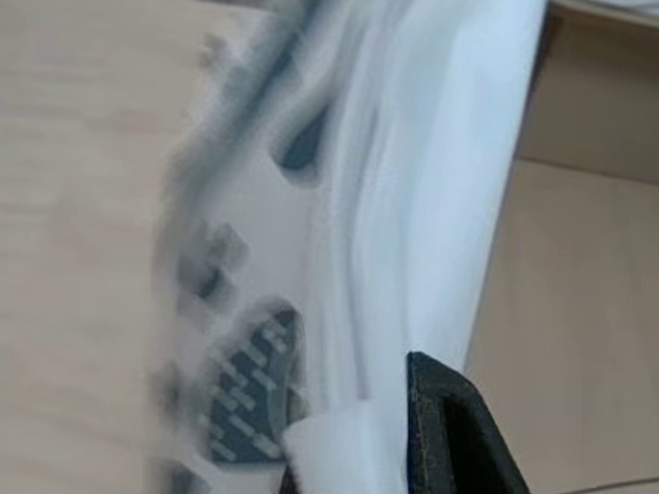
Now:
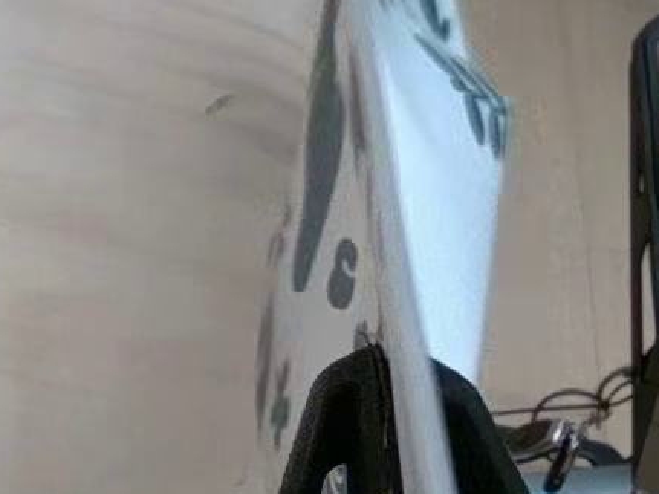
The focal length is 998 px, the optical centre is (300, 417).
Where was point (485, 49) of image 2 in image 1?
[553, 255]
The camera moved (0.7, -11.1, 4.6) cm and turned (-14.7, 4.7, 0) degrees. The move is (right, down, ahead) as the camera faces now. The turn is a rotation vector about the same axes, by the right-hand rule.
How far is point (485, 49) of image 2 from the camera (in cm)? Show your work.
Same point in image 1: (553, 255)
Lens distortion: small
Corrected for the turn = (553, 255) rotated by (14.7, -4.7, 0) degrees = (483, -20)
Disparity in y = -20 - 49 = -69 px
Pixels from centre = -20 - 417 = -437 px
Depth = (focal length * move down - pixels from centre * move ahead) / disparity = (998 * (-11.1) - (-437) * 4.6) / (-69) = (-11077.8 - (-2010.2)) / (-69) = -9067.6 / (-69) = 131.4 cm
